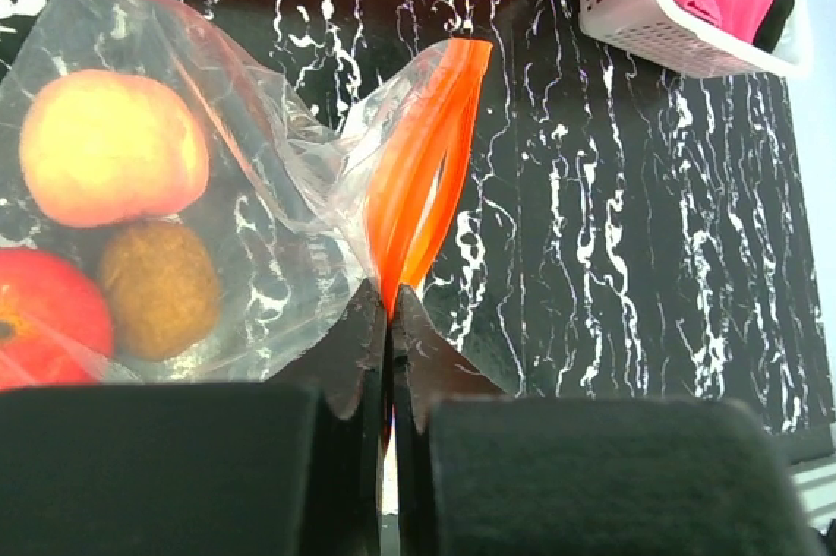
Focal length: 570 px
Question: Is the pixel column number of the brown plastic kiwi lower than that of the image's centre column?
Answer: yes

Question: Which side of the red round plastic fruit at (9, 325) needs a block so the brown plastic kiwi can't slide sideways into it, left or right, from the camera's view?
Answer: right

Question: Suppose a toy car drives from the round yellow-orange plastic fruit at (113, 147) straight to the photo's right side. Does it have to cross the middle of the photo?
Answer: yes

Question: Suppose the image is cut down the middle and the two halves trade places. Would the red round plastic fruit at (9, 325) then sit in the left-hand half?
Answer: no

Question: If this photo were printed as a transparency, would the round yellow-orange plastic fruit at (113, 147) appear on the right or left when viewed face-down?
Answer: right

